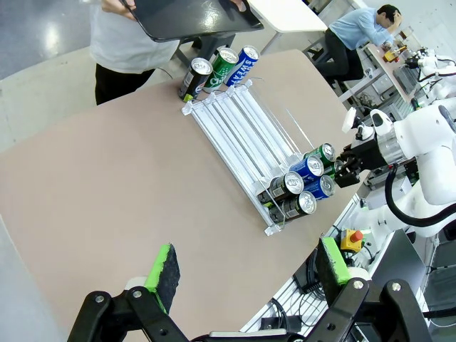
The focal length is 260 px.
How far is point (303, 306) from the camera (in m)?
0.754
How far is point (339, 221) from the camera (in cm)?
95.8
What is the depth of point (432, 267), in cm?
267.9
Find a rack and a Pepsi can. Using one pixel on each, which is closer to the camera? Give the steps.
Rack: at (246, 133), depth ≈ 68.4 cm
Pepsi can: at (311, 169), depth ≈ 55.6 cm
Depths: 55.6 < 68.4
Closer: Pepsi can
